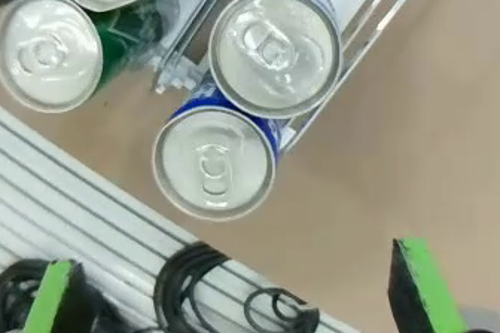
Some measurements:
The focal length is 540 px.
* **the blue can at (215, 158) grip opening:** 50 millimeters.
